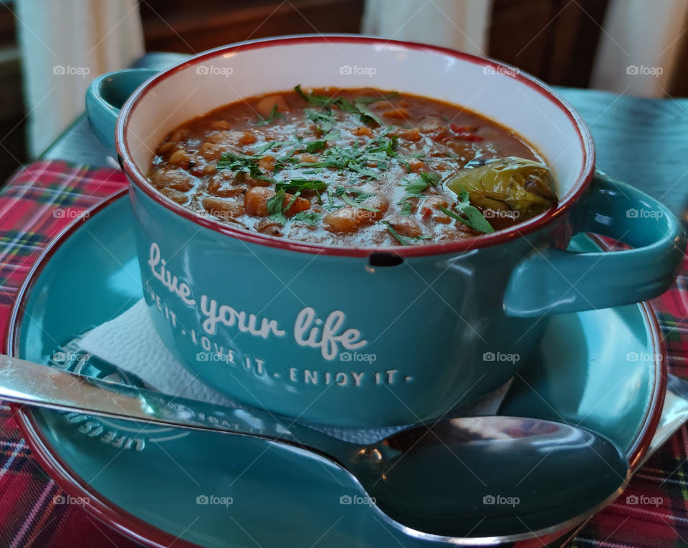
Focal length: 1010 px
Work out how far the teal soup bowl near (370, 294) is from the teal saucer near (258, 468).
61 millimetres
Which one is less deep in the scene, pixel (373, 211) or the teal soup bowl near (370, 294)?
the teal soup bowl near (370, 294)
Work out how far the white paper napkin near (172, 377) is from the camera's viewpoint.
306 millimetres
Looking at this photo, is pixel (473, 256) farther from the camera than pixel (55, 185)? Return a boolean.
false
Need depth of the teal saucer near (258, 468) from the camera.
277 millimetres
Estimate, in the real 3D scene, the distance from pixel (473, 256) to the white paper napkin near (172, 377).
105 millimetres
Please report the distance between the lens and pixel (47, 390).
278 millimetres
